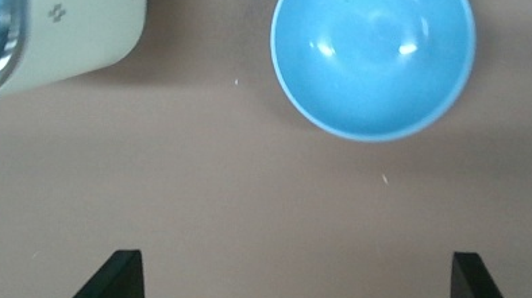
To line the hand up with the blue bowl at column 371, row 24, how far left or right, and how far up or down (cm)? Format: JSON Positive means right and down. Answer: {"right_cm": 4.1, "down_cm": -8.7}
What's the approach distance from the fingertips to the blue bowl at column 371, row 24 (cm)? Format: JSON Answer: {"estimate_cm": 23.1}
